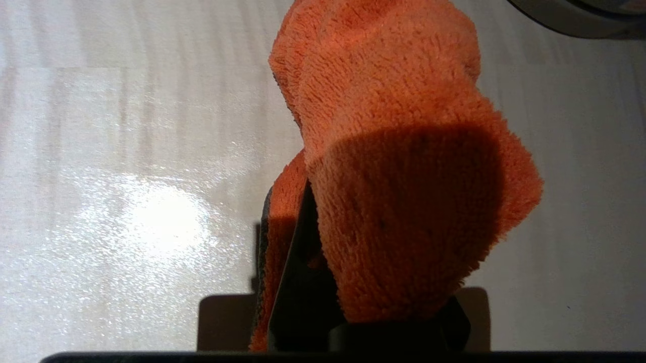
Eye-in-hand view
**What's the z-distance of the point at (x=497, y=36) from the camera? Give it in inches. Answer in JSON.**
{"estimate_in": 6.1}

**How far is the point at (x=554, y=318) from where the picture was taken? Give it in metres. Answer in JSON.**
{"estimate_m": 0.141}

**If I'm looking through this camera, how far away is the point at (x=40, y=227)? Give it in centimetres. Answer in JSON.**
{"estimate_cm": 10.9}

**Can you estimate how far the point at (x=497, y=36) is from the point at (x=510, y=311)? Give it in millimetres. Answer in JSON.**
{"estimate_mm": 127}

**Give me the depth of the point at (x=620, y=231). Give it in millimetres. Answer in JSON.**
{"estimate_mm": 152}

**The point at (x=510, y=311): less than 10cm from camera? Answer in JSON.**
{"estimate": false}

